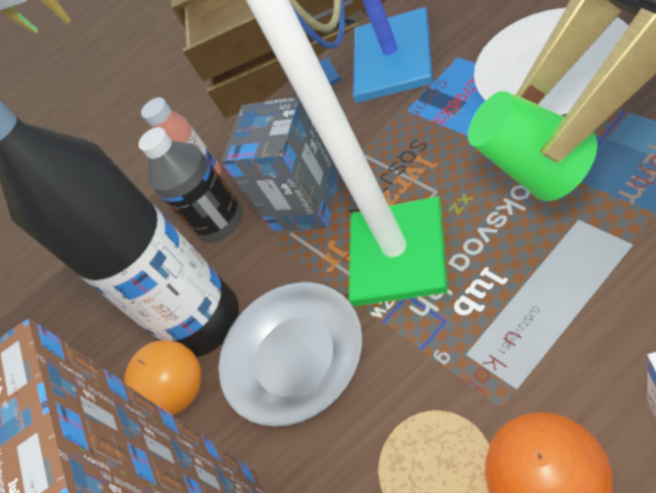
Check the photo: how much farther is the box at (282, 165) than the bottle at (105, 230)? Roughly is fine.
about 106 mm
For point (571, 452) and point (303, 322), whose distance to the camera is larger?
point (303, 322)
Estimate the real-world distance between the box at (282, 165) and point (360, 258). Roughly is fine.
about 117 mm
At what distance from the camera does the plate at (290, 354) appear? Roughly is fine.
about 621 mm
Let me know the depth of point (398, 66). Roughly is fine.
about 776 mm
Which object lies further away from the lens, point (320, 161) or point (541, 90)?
point (320, 161)
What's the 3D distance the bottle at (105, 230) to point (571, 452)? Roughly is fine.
about 368 mm
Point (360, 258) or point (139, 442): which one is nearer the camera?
point (139, 442)
